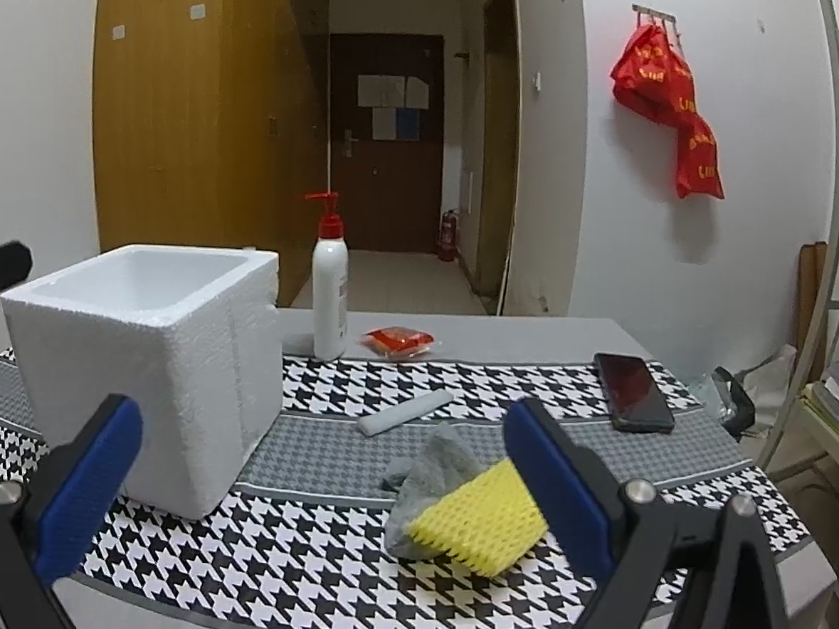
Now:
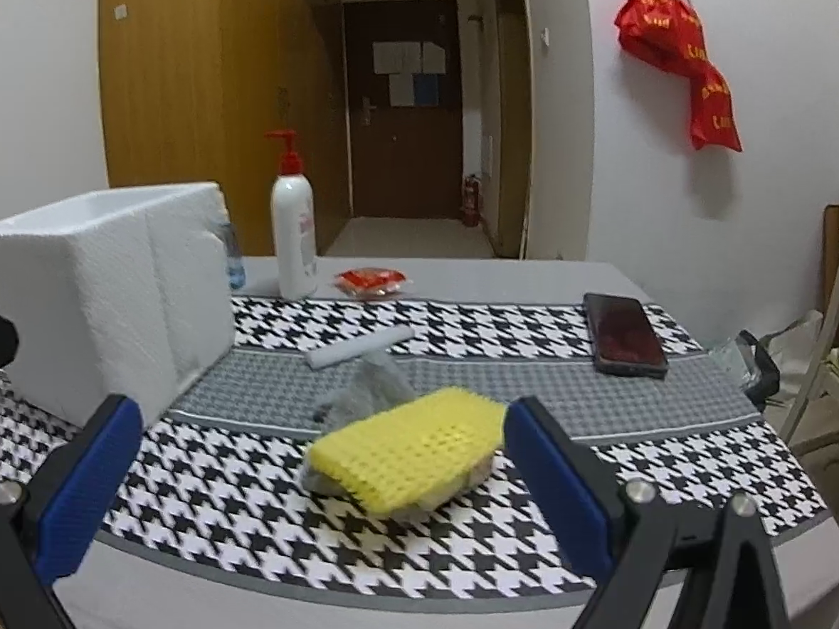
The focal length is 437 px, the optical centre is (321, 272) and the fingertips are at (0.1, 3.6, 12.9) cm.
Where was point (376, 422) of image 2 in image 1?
[462, 495]
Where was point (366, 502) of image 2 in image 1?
[477, 565]
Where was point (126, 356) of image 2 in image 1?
[208, 440]
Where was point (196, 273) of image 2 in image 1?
[258, 346]
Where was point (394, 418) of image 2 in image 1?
[477, 490]
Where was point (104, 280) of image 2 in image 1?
[194, 370]
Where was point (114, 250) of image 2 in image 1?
[203, 337]
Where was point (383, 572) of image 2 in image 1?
[478, 620]
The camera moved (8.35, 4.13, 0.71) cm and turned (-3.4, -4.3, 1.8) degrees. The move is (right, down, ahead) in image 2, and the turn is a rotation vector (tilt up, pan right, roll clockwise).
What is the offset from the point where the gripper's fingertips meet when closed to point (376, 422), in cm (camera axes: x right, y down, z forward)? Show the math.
Same point in image 1: (462, 495)
Lens distortion: too large to triangulate
Depth by eye ≈ 24.0 cm
Right of the camera ≈ 3.2 cm
Down from the camera ≈ 8.6 cm
From the fingertips = (right, down, depth) - fingertips = (3.2, 8.6, 24.0) - (0.1, 3.6, 12.9) = (3.1, 5.0, 11.1) cm
Between the fingers? no
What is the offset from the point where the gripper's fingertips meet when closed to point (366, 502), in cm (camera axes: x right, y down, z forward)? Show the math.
Same point in image 1: (477, 565)
Lens distortion: too large to triangulate
Depth by eye ≈ 18.2 cm
Right of the camera ≈ 2.1 cm
Down from the camera ≈ 10.6 cm
From the fingertips = (right, down, depth) - fingertips = (2.1, 10.6, 18.2) - (0.1, 3.6, 12.9) = (2.0, 7.0, 5.3) cm
Between the fingers? no
